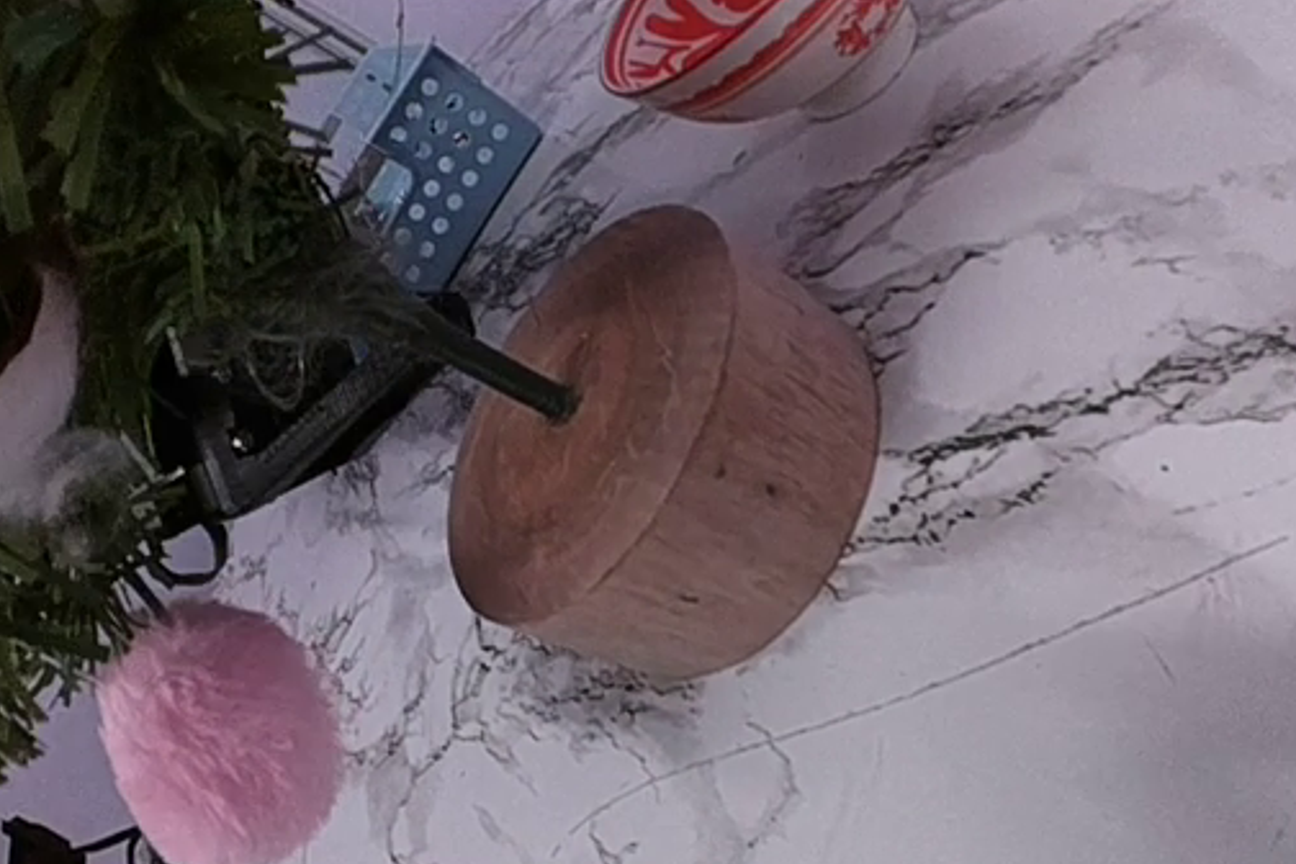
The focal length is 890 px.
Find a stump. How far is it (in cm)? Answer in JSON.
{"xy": [657, 533], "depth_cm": 16.8}
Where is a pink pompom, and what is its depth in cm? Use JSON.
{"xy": [217, 713], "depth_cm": 14.7}
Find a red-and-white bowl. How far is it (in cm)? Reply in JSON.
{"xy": [770, 11], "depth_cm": 19.3}
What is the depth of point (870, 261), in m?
0.22
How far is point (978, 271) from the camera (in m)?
0.20
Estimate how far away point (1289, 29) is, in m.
0.15
